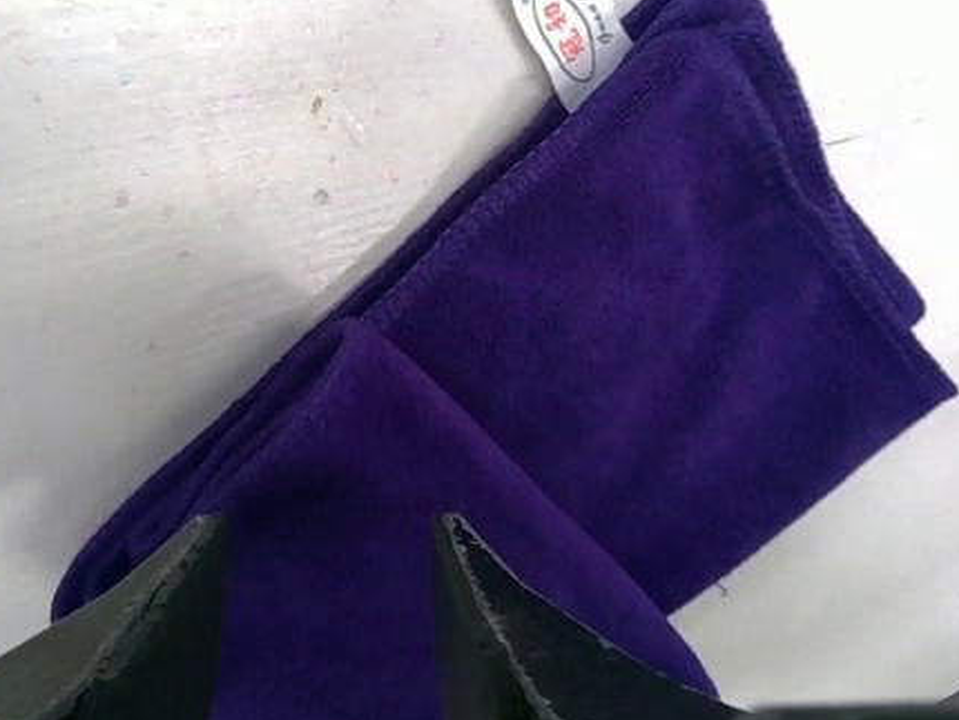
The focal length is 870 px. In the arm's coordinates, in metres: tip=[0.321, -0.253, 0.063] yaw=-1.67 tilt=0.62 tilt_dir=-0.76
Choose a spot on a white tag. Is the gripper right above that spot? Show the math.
White tag: at (565, 12)
Spot straight below the gripper: (277, 457)
Offset right in the image ≈ 0.080 m
Offset up in the image ≈ 0.084 m
Image right, in the arm's axes = (cos(yaw), sin(yaw)) = (cos(-1.67), sin(-1.67)) = (-0.099, -0.995)
Image up, in the arm's axes = (-sin(yaw), cos(yaw)) = (0.995, -0.099)
Move = offset right × image right + offset up × image up = 0.080 × (-0.099, -0.995) + 0.084 × (0.995, -0.099) = (0.076, -0.088) m
Target = tip + move = (0.321, -0.253) + (0.076, -0.088) = (0.397, -0.341) m
Length of the move = √(0.076² + (-0.088)²) = 0.116 m
Lined up (within 0.02 m)? 0.116 ≥ 0.02, so no
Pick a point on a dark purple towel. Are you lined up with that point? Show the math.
Dark purple towel: at (638, 346)
Spot straight below the gripper: (277, 457)
Offset right in the image ≈ 0.099 m
Offset up in the image ≈ 0.007 m
Image right, in the arm's axes = (cos(yaw), sin(yaw)) = (cos(-1.67), sin(-1.67)) = (-0.099, -0.995)
Image up, in the arm's axes = (-sin(yaw), cos(yaw)) = (0.995, -0.099)
Move = offset right × image right + offset up × image up = 0.099 × (-0.099, -0.995) + 0.007 × (0.995, -0.099) = (-0.003, -0.099) m
Target = tip + move = (0.321, -0.253) + (-0.003, -0.099) = (0.318, -0.352) m
Length of the move = √((-0.003)² + (-0.099)²) = 0.099 m
Lined up (within 0.02 m)? 0.099 ≥ 0.02, so no
